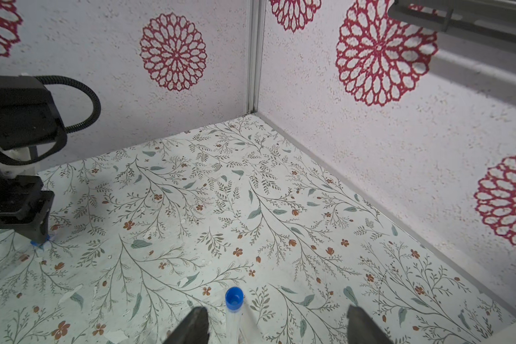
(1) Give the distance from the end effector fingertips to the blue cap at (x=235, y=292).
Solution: 110 millimetres
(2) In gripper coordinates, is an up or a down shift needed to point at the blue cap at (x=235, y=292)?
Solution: down
